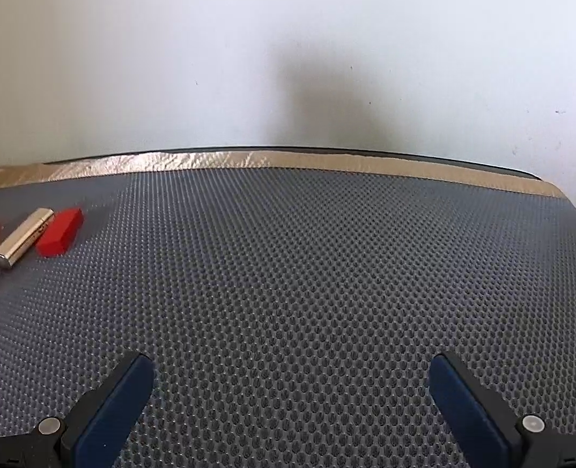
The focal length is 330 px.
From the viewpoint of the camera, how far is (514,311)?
0.544 feet

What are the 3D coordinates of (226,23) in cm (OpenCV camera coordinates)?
(-7.7, -26.4, 35.1)

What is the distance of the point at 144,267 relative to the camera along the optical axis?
23.0 cm

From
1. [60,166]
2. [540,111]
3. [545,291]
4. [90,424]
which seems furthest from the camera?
[60,166]

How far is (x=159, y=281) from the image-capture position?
21.6 cm

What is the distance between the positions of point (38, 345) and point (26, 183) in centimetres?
41.2

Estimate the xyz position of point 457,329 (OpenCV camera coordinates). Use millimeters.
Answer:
(95, 52, 163)

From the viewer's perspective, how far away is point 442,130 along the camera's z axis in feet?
1.28

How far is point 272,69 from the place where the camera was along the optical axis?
382 millimetres

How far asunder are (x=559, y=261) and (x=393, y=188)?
16.7 centimetres

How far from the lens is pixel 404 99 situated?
0.38 metres

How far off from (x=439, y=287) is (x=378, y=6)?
32.6 centimetres

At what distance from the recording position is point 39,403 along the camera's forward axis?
13.2 centimetres

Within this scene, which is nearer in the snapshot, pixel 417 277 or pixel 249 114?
pixel 417 277

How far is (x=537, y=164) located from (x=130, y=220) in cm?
52.8

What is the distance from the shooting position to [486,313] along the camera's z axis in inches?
6.65

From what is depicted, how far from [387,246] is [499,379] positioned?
12.2 centimetres

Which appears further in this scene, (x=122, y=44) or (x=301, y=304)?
(x=122, y=44)

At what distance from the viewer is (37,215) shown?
10.77 inches

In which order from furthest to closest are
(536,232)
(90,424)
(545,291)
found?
1. (536,232)
2. (545,291)
3. (90,424)

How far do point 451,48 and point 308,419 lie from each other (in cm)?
41.3

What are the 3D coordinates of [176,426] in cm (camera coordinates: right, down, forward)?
(-5.2, 8.8, 12.9)

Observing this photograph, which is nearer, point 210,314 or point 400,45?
point 210,314
